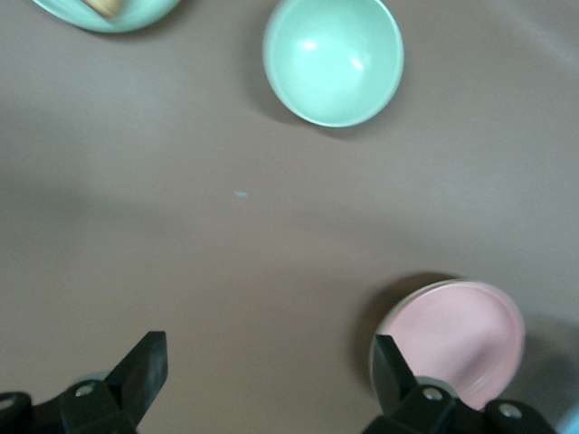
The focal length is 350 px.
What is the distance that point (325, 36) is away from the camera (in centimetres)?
37.5

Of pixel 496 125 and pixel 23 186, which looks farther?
pixel 496 125

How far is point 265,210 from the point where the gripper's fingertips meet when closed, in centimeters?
26.6

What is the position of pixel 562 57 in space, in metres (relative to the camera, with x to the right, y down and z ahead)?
(0.319, -0.194, 0.412)

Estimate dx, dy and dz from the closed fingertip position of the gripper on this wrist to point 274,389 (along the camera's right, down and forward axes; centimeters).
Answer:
(-1.3, 16.1, 29.8)

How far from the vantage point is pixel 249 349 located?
1.475 ft

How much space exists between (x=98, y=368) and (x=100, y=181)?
23.7 cm

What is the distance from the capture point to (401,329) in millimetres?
435

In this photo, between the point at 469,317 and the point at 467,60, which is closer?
the point at 467,60

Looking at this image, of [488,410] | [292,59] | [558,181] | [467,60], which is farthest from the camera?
[558,181]

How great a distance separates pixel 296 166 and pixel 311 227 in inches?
2.96

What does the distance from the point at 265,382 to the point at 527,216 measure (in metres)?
0.40

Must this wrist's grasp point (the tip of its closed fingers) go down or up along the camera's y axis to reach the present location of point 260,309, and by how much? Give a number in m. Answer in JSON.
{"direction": "down", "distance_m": 0.049}

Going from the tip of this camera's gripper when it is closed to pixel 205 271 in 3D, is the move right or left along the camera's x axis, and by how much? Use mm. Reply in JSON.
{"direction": "left", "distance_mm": 95}

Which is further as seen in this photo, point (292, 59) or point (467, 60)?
point (467, 60)

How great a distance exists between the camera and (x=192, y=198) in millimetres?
410

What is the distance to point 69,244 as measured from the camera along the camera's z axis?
0.41 m

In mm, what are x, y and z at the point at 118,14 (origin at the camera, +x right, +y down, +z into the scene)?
(-180, -213, 358)

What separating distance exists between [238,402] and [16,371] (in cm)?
27.7

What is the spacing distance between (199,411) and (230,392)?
4.9cm

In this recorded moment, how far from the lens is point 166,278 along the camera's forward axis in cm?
42.5

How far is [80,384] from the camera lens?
0.357ft

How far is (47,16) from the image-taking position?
365 millimetres

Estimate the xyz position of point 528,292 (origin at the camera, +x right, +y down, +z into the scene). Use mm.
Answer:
(314, 95, 462)

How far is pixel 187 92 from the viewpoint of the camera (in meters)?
0.39

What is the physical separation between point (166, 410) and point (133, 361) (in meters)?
0.40

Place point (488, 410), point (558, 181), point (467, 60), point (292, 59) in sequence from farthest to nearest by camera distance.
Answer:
point (558, 181) > point (467, 60) > point (292, 59) > point (488, 410)
